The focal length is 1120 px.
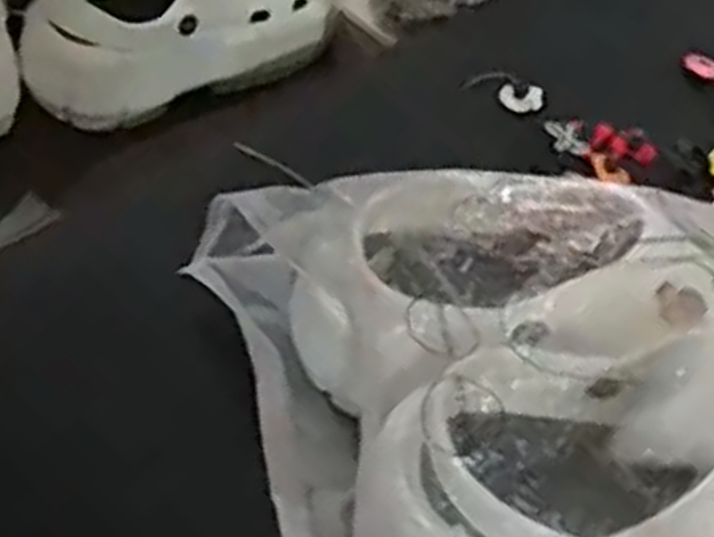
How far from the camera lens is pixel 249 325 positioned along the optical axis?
0.54 m

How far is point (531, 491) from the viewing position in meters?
0.41

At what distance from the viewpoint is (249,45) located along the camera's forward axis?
79.7 cm

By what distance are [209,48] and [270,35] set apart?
0.176ft

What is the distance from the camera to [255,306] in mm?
585

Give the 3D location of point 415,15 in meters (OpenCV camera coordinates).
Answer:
(0.040, -0.180, 0.799)

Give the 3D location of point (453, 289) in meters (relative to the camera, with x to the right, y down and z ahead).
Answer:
(0.037, 0.008, 0.449)

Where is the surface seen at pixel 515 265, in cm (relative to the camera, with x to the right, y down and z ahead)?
(6.3, -0.2, 46.2)

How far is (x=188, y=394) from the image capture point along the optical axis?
2.235ft

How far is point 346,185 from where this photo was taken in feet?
1.65

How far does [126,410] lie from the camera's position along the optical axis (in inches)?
26.68

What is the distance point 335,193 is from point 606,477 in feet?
0.55

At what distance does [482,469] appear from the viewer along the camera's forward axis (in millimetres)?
408

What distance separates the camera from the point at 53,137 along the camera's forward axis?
81.2 centimetres
